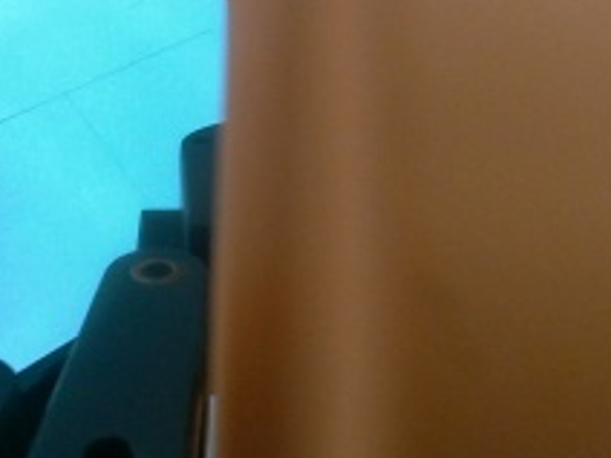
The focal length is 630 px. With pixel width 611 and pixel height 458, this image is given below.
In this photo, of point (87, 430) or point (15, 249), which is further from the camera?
point (15, 249)

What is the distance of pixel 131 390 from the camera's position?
5.9cm

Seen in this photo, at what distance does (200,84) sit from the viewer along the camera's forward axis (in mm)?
408

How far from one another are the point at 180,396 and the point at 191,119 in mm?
337

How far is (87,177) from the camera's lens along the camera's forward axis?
0.28 meters

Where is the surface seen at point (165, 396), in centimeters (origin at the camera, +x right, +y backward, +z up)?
(-1.4, -5.9, -1.6)

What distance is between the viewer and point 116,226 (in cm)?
28.6

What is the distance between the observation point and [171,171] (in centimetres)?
34.0

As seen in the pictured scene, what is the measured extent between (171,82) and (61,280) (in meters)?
0.18

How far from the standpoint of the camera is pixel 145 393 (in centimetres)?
5.9

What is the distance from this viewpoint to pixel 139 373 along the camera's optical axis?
62 millimetres

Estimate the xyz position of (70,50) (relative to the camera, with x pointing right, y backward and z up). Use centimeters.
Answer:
(-12.4, -31.7, 9.5)

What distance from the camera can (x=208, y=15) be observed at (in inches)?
18.26

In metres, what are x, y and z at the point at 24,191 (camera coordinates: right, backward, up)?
(-0.119, -0.250, 0.016)

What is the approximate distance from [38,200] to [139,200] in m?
0.06

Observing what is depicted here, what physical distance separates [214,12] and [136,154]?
0.648ft

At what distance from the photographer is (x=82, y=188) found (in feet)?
0.91

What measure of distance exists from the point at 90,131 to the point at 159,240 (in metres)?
0.23

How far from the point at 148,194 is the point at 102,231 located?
4.5cm
